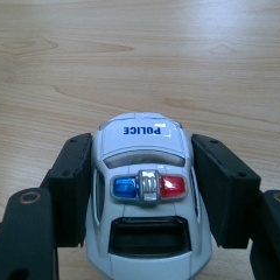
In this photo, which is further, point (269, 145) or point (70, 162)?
point (269, 145)

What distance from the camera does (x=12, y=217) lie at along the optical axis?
0.06 metres

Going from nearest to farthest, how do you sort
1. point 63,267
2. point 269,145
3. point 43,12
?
1. point 63,267
2. point 269,145
3. point 43,12

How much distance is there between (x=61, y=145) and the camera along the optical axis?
0.582 feet

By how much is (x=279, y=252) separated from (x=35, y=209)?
5.8cm

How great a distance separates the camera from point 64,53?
0.23m

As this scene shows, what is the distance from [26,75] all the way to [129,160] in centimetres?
17.3

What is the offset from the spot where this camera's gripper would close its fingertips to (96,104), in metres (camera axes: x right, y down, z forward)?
(-0.033, -0.034, 0.080)

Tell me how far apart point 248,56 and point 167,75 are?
6.5 centimetres

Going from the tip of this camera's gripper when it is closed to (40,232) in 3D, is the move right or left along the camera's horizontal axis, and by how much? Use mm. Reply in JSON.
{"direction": "left", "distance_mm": 22}

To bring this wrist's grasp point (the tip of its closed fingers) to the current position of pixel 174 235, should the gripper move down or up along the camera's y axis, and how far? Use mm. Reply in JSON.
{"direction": "down", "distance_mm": 22}

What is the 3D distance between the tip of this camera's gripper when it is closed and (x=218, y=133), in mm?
81

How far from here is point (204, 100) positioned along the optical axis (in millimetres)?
187

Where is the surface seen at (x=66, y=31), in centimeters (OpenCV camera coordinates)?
(-7.1, -10.6, 24.0)

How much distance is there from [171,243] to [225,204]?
0.02m

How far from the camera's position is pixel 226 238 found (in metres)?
0.08

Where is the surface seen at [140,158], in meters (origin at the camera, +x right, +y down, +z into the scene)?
(0.000, 0.006, 0.086)

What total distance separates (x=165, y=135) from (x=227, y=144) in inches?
3.58

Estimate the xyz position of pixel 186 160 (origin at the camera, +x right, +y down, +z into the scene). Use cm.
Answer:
(1.6, 0.7, 8.8)

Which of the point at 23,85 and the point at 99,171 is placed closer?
the point at 99,171

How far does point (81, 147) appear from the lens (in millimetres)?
89

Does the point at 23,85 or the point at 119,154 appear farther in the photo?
the point at 23,85

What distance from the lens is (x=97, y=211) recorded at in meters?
0.08

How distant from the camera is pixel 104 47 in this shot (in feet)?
0.73

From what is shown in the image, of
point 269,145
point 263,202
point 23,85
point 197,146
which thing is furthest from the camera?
point 23,85

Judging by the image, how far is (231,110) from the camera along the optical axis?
0.596 feet

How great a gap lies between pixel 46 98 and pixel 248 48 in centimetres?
16.8
